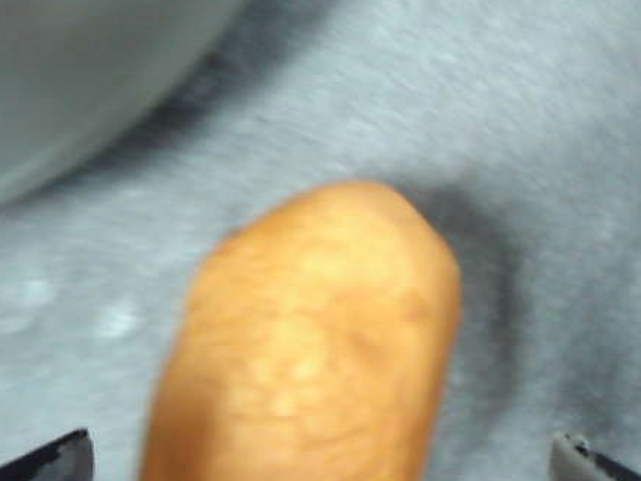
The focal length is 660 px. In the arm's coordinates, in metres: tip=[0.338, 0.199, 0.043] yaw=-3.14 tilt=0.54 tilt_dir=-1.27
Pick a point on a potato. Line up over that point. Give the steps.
Potato: at (302, 402)
Going straight down, the gripper lands at: (334, 447)
Error right in the image ≈ -0.002 m
Error up in the image ≈ 0.009 m
Image right, in the arm's axes = (cos(yaw), sin(yaw)) = (cos(-3.14), sin(-3.14)) = (-1.000, -0.002)
Image up, in the arm's axes = (-sin(yaw), cos(yaw)) = (0.002, -1.000)
Move = error right × image right + error up × image up = -0.002 × (-1.000, -0.002) + 0.009 × (0.002, -1.000) = (0.002, -0.009) m
Goal = tip + move = (0.338, 0.199) + (0.002, -0.009) = (0.340, 0.190) m
Distance to move = √(0.002² + (-0.009)²) = 0.009 m
Lined up before the move (within 0.02 m)? 0.009 < 0.02, so yes
